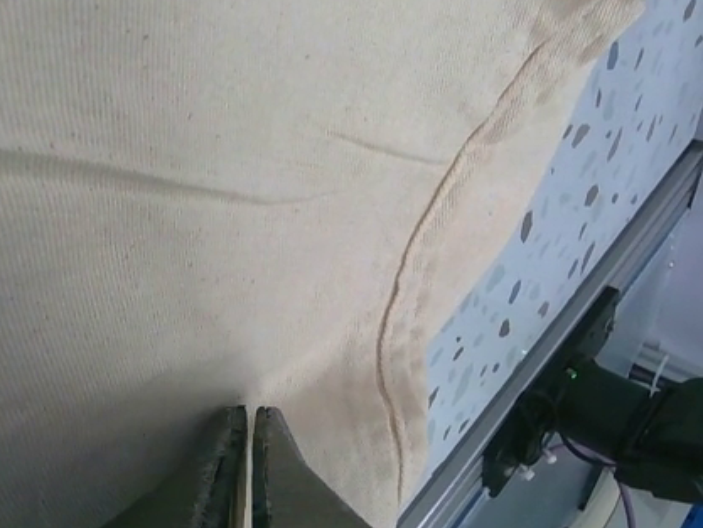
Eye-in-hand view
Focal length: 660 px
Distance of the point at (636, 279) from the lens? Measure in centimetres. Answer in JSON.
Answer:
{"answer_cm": 63.9}
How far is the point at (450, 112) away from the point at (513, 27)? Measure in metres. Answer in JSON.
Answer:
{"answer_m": 0.026}
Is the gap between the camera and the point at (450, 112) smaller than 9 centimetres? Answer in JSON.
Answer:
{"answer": false}
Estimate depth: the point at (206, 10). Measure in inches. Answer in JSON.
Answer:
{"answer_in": 3.9}
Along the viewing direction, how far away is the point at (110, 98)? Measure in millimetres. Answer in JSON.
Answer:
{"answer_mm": 90}
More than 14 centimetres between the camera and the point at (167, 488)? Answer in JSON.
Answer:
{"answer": false}
